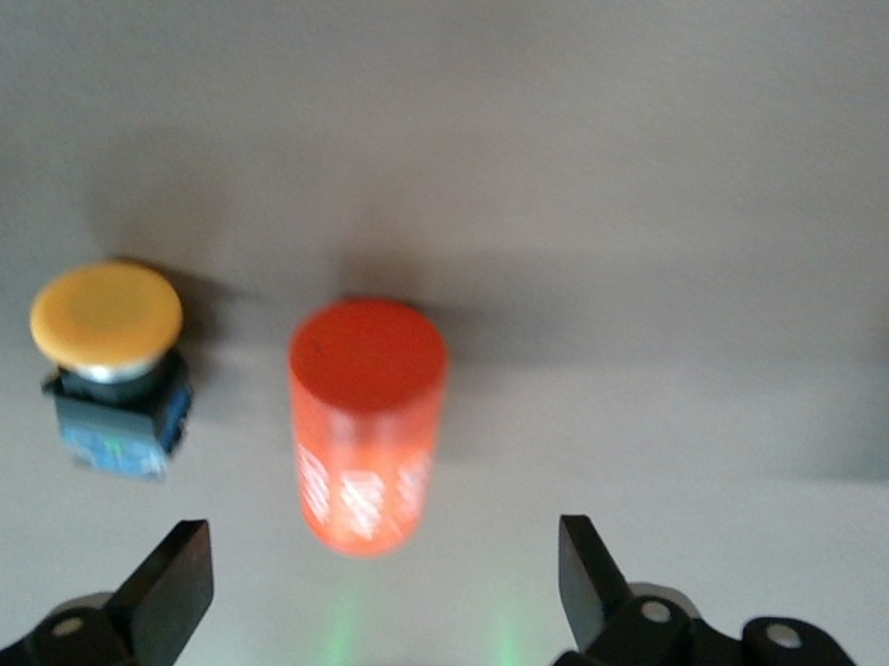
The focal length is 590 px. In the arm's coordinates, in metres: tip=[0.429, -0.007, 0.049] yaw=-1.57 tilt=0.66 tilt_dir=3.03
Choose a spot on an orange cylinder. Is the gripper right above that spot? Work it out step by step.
Orange cylinder: pixel (368, 361)
Going straight down, the gripper lands at: (394, 481)
Offset right in the picture ≈ -0.007 m
Offset up in the picture ≈ 0.033 m
Picture right, in the arm's axes = (cos(yaw), sin(yaw)) = (cos(-1.57), sin(-1.57)) = (0.001, -1.000)
Picture up, in the arm's axes = (-sin(yaw), cos(yaw)) = (1.000, 0.001)
Move = offset right · picture right + offset up · picture up = -0.007 · (0.001, -1.000) + 0.033 · (1.000, 0.001) = (0.033, 0.007) m
Goal = tip + move = (0.429, -0.007) + (0.033, 0.007) = (0.462, 0.000) m
Length of the move = √(0.033² + 0.007²) = 0.034 m
Lined up (within 0.02 m)? 0.034 ≥ 0.02, so no
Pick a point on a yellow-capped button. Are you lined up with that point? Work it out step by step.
Yellow-capped button: pixel (105, 315)
Going straight down, the gripper lands at: (394, 481)
Offset right in the picture ≈ -0.084 m
Offset up in the picture ≈ 0.043 m
Picture right, in the arm's axes = (cos(yaw), sin(yaw)) = (cos(-1.57), sin(-1.57)) = (0.001, -1.000)
Picture up, in the arm's axes = (-sin(yaw), cos(yaw)) = (1.000, 0.001)
Move = offset right · picture right + offset up · picture up = -0.084 · (0.001, -1.000) + 0.043 · (1.000, 0.001) = (0.043, 0.084) m
Goal = tip + move = (0.429, -0.007) + (0.043, 0.084) = (0.472, 0.077) m
Length of the move = √(0.043² + 0.084²) = 0.094 m
Lined up (within 0.02 m)? 0.094 ≥ 0.02, so no
